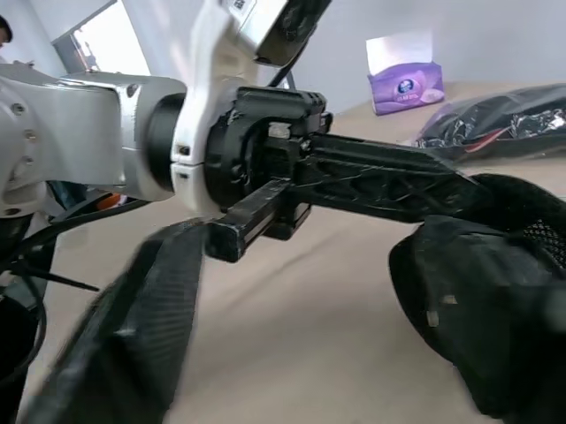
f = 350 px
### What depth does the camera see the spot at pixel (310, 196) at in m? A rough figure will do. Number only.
0.14

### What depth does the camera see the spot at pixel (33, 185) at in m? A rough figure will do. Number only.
0.16

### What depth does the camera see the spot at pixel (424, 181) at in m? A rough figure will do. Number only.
0.12

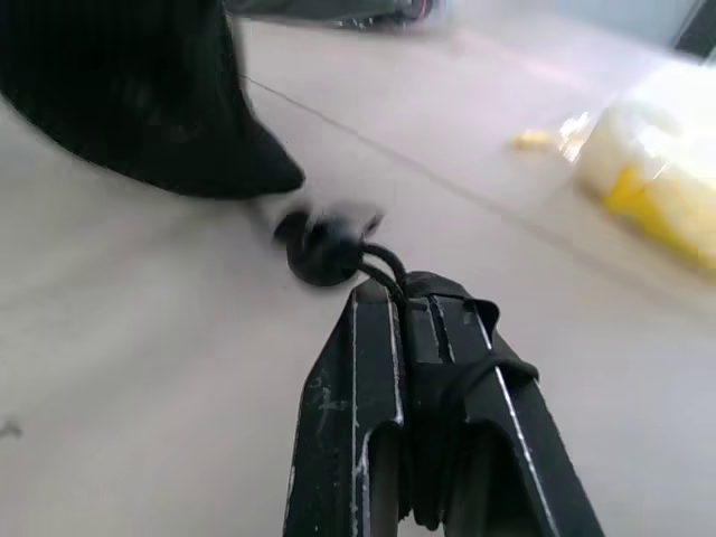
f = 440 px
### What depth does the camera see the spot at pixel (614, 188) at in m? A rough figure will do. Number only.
0.23

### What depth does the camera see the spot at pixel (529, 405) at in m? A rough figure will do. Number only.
0.06

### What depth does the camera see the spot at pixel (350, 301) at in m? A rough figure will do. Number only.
0.08

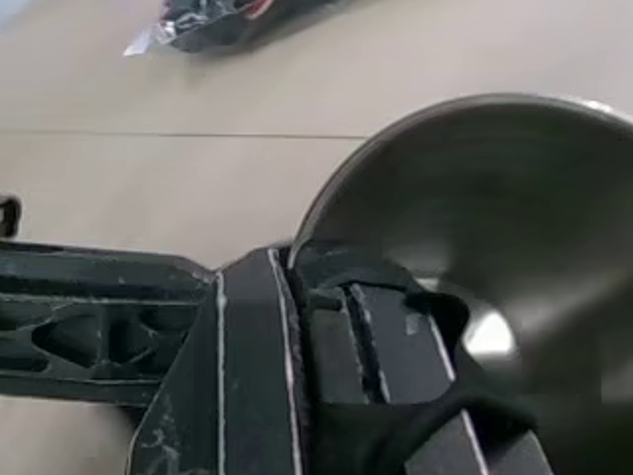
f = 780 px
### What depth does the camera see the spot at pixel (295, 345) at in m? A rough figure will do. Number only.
0.07

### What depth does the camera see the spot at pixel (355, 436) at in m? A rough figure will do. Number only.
0.06

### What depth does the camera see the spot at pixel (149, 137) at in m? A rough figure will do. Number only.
0.41

